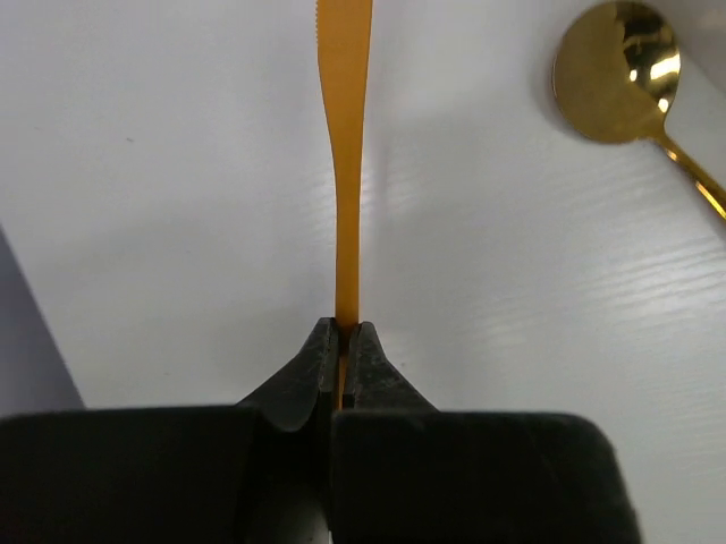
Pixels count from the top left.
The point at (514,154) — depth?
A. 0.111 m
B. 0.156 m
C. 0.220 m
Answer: B. 0.156 m
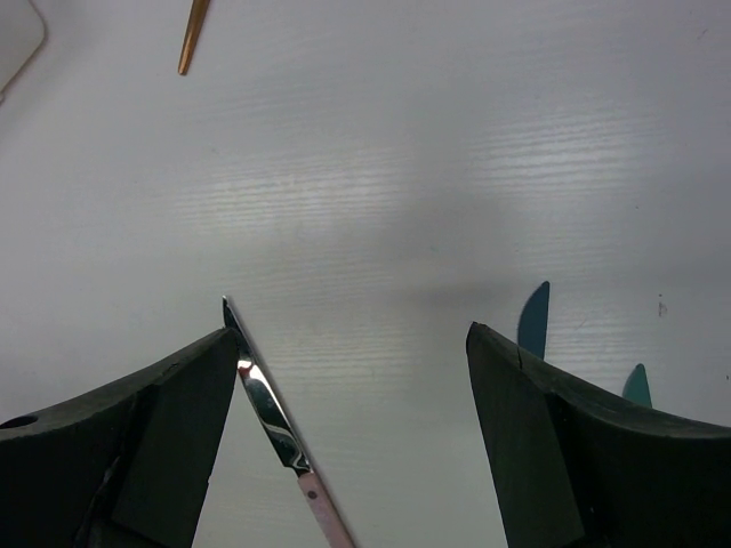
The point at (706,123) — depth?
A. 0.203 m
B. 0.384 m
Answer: A. 0.203 m
